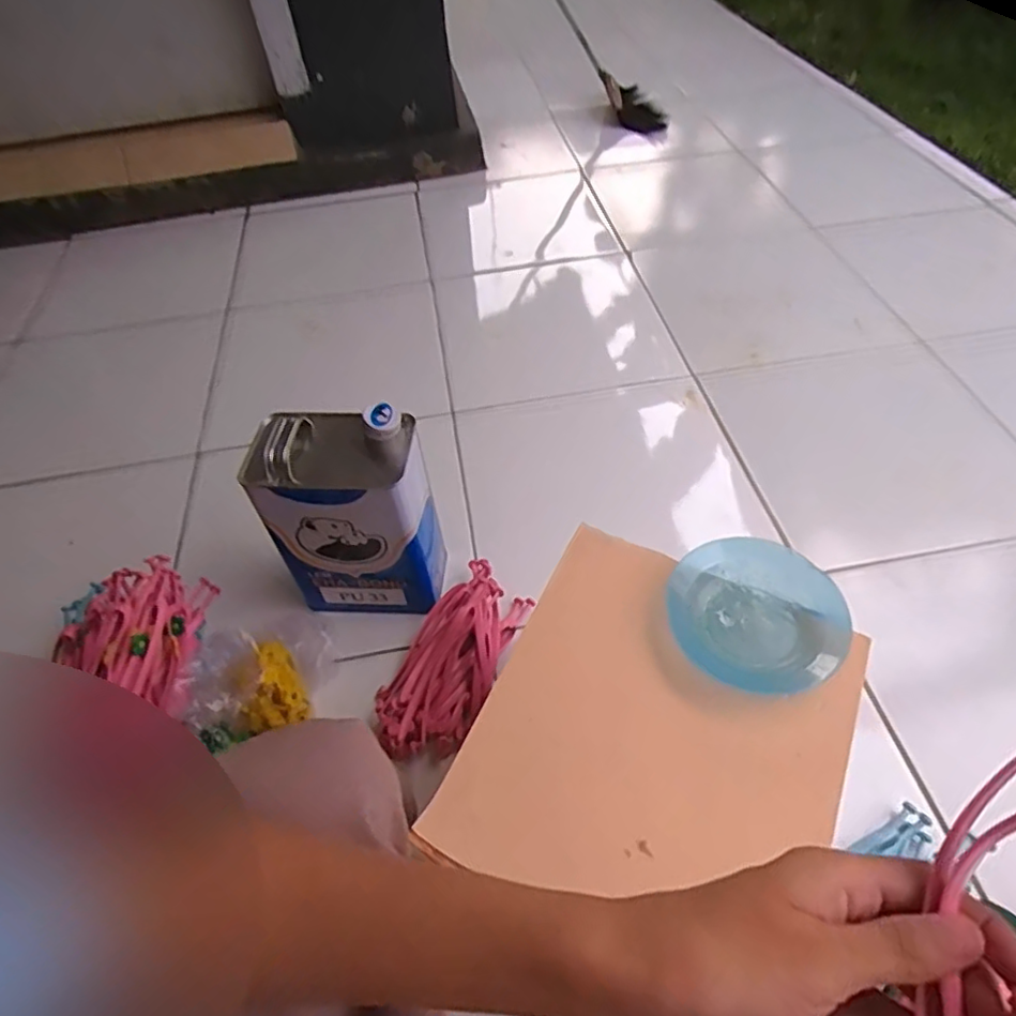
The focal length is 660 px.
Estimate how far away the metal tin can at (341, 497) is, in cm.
75.3
